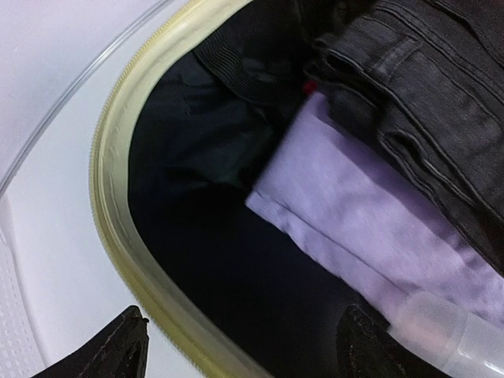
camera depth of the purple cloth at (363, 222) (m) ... 0.155
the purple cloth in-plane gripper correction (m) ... 0.074 to the right, 0.000 up
